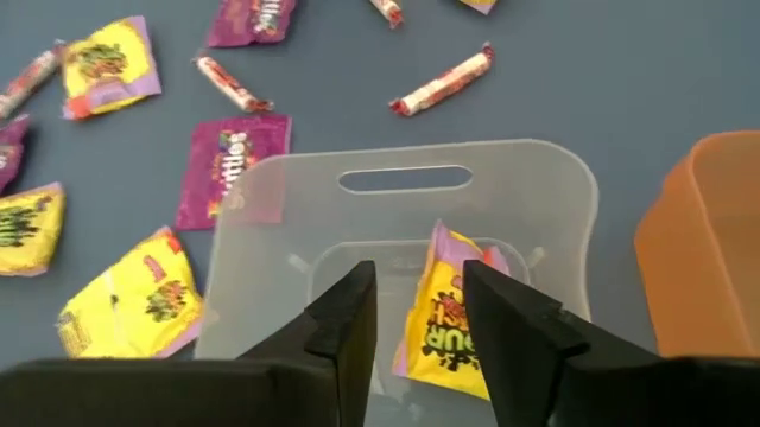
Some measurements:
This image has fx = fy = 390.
direction to move the magenta packet at [252, 21] to reach the yellow candy packet at [30, 208], left or right: left
In image terms, the vertical direction the magenta packet at [252, 21] must move to reach the yellow candy packet at [30, 208] is down.
